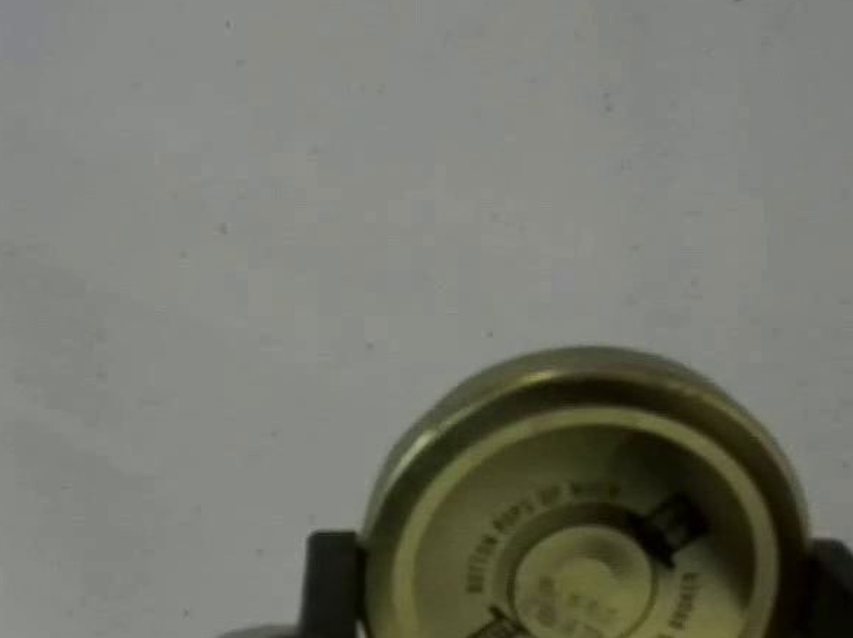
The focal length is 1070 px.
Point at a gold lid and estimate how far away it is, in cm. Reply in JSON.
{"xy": [585, 530], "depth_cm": 14.9}
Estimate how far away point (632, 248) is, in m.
0.257
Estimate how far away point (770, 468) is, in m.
0.148
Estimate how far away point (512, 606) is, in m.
0.152
